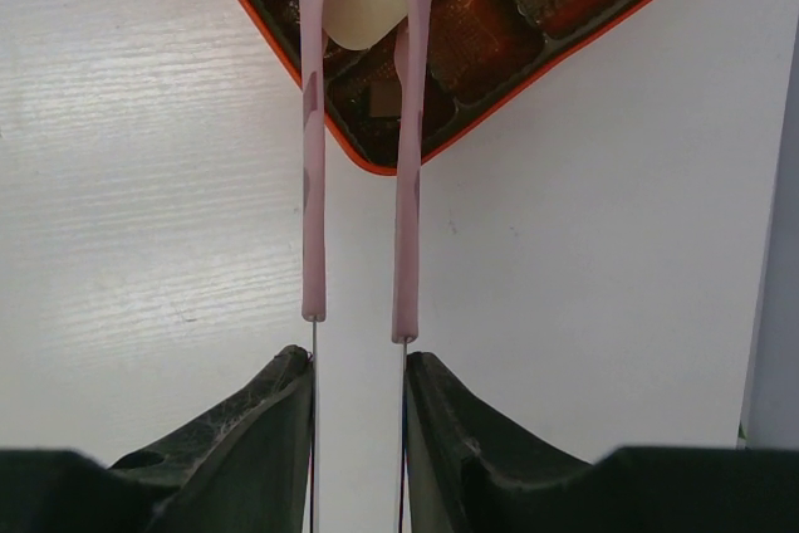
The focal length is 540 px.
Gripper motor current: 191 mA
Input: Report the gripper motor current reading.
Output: 191 mA
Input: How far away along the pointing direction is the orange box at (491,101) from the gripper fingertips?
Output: ~11.5 centimetres.
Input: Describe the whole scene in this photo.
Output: A gripper with two long pinkish fingers reaches over a pale, faintly grained surface. At the top is part of a dark tray with a bright rim and moulded compartments, with a pale rounded object near the fingertips. Dark gripper parts fill the bottom corners.
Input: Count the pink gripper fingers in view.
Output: There are two pink gripper fingers.
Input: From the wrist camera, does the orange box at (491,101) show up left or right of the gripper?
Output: Right.
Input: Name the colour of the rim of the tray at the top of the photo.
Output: Orange-red
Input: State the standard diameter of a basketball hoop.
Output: A standard basketball hoop is 18 inches (about 46 cm) in diameter.
